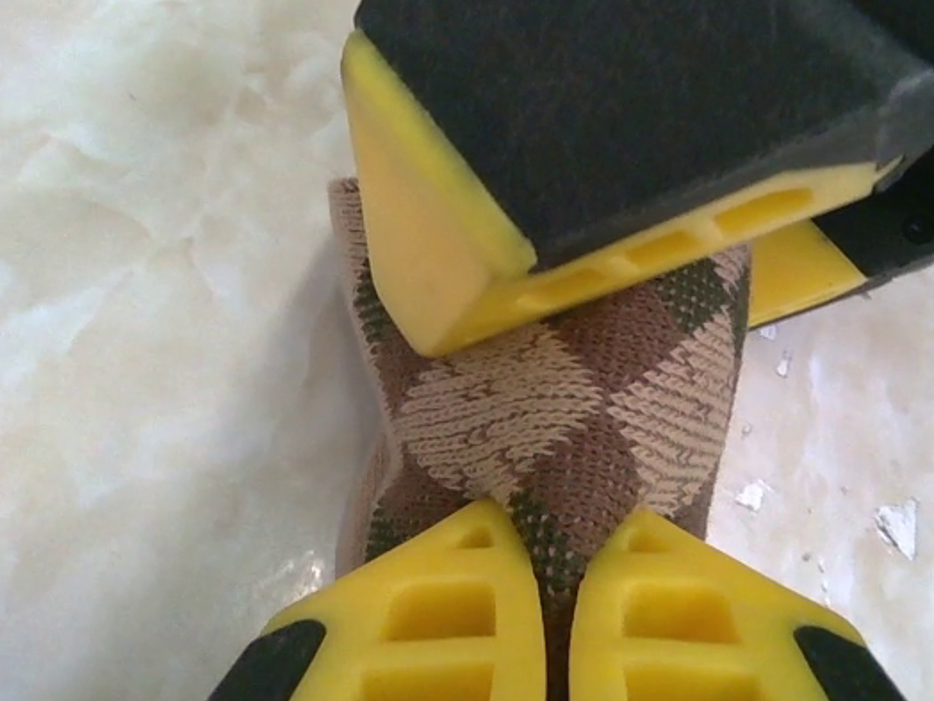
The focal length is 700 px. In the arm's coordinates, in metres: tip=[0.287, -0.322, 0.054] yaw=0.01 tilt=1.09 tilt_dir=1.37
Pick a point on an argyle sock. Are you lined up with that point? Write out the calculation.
Argyle sock: at (564, 395)
Spot straight below the gripper: (557, 549)
Gap right in the picture ≈ -0.007 m
Gap up in the picture ≈ 0.013 m
Picture right, in the arm's axes = (cos(yaw), sin(yaw)) = (cos(0.01), sin(0.01)) = (1.000, 0.010)
Picture up, in the arm's axes = (-sin(yaw), cos(yaw)) = (-0.010, 1.000)
Move = gap right * picture right + gap up * picture up = -0.007 * (1.000, 0.010) + 0.013 * (-0.010, 1.000) = (-0.007, 0.013) m
Goal = tip + move = (0.287, -0.322) + (-0.007, 0.013) = (0.280, -0.309) m
Distance to move = sqrt((-0.007)^2 + 0.013^2) = 0.015 m
Lined up (within 0.02 m)? 0.015 < 0.02, so yes
